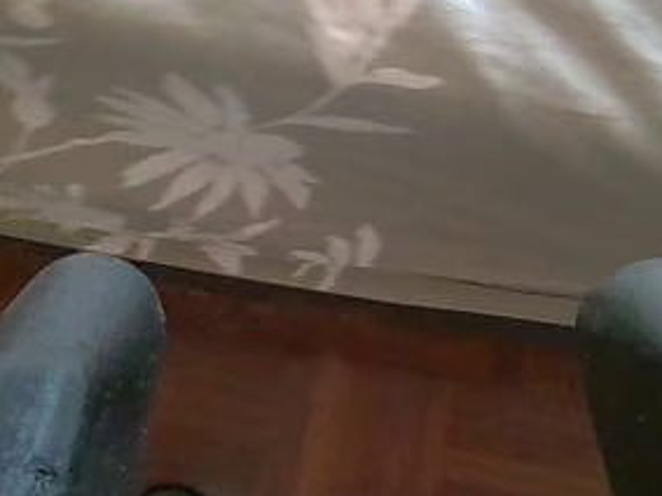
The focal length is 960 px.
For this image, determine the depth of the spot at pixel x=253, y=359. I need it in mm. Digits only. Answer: 697
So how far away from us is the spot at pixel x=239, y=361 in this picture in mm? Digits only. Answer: 694
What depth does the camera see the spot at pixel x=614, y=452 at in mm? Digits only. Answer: 98
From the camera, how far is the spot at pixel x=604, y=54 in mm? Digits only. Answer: 313
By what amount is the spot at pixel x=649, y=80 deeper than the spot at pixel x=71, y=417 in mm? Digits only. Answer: 247
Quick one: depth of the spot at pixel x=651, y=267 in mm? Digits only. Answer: 100
